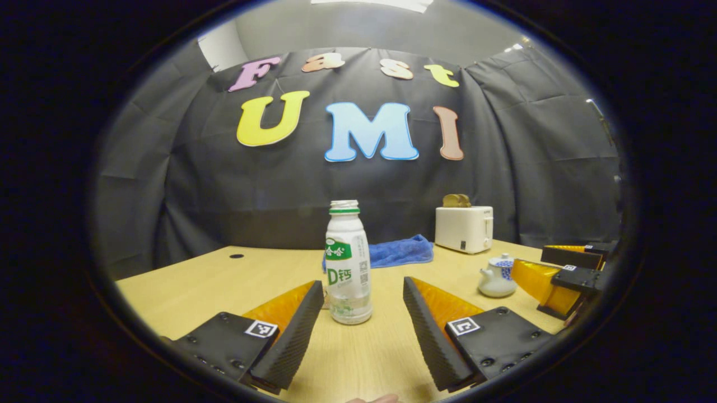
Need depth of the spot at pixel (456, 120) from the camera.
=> Its depth is about 27.8 inches.
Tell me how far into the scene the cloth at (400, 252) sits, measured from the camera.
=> Looks like 19.0 inches.
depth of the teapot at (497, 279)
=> Approximately 8.2 inches.
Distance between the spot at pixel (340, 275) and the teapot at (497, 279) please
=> approx 9.9 inches
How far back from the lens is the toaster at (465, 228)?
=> 20.0 inches.
